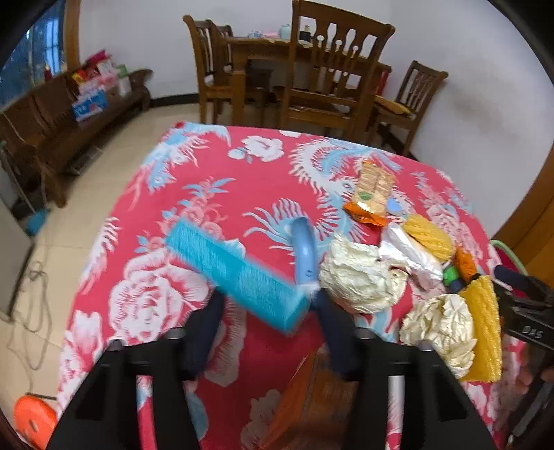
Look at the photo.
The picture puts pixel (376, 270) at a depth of 0.119m.
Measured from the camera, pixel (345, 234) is 0.199m away.
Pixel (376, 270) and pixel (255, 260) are 0.093m apart.
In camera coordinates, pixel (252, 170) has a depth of 0.247m.
